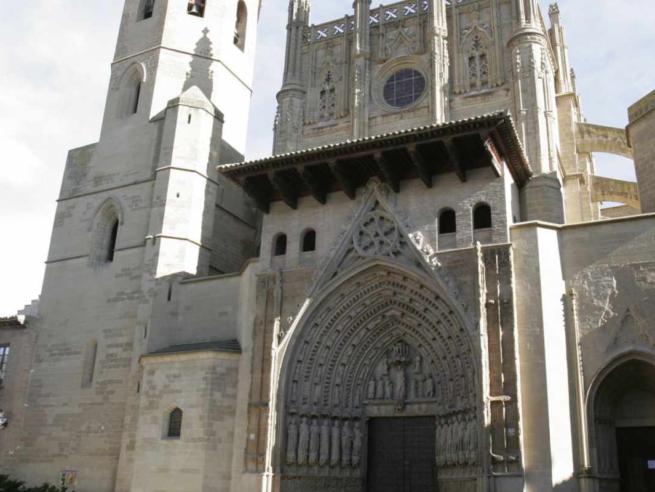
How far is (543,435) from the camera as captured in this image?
12805 millimetres

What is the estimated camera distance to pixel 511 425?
12998 mm

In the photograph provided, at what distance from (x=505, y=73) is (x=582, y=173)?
3671mm

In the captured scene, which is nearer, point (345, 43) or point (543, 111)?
point (543, 111)

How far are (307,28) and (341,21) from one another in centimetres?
121

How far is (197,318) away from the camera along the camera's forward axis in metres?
18.3

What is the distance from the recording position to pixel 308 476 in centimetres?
1509

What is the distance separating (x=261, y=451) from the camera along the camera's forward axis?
15122 millimetres

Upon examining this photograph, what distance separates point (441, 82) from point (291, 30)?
6.20m

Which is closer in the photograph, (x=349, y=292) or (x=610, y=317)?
(x=610, y=317)

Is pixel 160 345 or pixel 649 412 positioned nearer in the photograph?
pixel 649 412

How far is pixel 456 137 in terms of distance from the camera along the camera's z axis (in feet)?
48.3

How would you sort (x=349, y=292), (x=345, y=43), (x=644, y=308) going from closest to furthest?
(x=644, y=308)
(x=349, y=292)
(x=345, y=43)

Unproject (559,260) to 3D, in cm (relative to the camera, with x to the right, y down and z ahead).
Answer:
(492, 31, 1438)

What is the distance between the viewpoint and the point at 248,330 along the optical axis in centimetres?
1661

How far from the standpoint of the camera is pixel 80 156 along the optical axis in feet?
73.3

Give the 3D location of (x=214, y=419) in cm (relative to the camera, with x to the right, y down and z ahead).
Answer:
(-256, 396, 1584)

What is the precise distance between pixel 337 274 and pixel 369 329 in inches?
58.2

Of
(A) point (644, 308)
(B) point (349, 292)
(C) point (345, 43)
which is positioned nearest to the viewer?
(A) point (644, 308)

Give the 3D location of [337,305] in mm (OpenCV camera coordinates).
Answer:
(248, 1371, 15981)

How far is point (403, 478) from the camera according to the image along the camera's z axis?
1508 cm

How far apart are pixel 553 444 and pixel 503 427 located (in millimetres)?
959

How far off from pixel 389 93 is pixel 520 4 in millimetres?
4543
